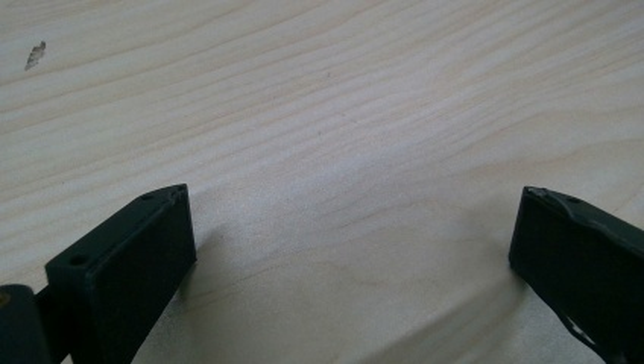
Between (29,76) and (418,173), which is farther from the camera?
(29,76)

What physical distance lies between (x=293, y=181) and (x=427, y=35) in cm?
8.7

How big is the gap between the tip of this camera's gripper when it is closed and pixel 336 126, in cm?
2.8

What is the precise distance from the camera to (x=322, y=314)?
0.295ft

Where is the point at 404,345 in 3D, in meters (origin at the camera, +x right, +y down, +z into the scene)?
(0.022, 0.043, 0.086)

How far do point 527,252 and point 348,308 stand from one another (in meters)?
0.047

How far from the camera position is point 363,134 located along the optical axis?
4.58 inches

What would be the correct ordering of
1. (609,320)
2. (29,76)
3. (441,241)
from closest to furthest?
(609,320), (441,241), (29,76)

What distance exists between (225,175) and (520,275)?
94 millimetres

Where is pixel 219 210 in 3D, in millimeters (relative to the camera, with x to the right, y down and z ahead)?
(-32, 9, 104)

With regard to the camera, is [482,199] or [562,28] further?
[562,28]

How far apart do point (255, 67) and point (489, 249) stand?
106mm

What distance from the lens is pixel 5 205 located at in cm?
10.6

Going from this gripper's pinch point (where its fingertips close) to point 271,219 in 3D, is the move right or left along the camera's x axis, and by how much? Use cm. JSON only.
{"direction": "left", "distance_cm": 2.5}

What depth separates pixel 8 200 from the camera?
0.106m

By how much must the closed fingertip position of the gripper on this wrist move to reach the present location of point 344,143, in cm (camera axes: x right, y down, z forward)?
(-0.2, -2.1, 0.1)

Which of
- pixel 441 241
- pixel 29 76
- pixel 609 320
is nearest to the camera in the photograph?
pixel 609 320

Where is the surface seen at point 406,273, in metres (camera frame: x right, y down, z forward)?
(0.024, 0.026, 0.095)

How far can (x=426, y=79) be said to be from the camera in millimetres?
128

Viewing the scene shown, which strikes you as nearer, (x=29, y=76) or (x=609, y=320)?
(x=609, y=320)

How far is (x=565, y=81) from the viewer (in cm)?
12.7

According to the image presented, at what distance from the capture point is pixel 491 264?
95 mm

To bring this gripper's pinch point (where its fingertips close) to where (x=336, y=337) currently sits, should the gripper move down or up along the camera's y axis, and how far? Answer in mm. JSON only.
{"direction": "down", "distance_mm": 34}

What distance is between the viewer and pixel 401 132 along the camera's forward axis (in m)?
0.117

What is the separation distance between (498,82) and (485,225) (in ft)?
0.199

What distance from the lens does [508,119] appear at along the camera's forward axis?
0.119 metres

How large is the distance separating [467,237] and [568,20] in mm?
116
